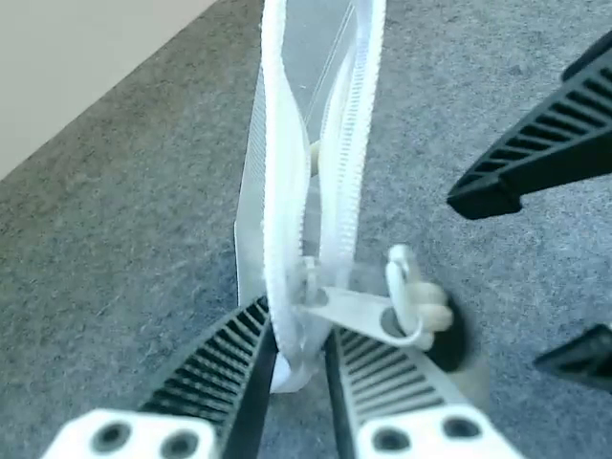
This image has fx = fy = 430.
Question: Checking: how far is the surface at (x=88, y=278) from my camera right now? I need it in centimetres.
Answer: 34.0 centimetres

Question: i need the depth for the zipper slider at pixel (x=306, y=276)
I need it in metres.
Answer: 0.091 metres

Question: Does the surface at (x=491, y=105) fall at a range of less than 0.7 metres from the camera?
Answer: yep

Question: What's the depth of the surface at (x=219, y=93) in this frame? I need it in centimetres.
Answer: 42.9 centimetres

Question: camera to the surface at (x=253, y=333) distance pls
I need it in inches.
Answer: 4.1 inches

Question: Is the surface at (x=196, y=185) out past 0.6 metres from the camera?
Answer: nope

